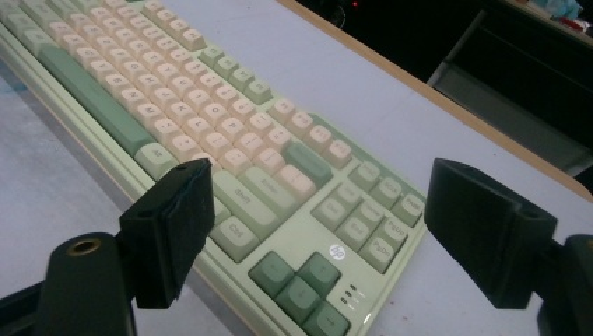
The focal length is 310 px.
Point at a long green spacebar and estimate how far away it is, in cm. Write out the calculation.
Pixel: (86, 88)
Edge pixels: (83, 109), (104, 88)
Size in the image = √((104 - 83)² + (109 - 88)²) = 30 px
True size ≈ 1.9 cm
Distance from the camera = focal length × true size / size in the image = 310 × 1.9 / 30 = 19.6 cm
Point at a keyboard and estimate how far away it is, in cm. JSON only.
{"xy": [161, 104], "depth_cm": 21.7}
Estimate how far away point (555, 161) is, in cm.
141.4
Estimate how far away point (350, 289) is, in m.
0.171
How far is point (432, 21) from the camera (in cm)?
150.0
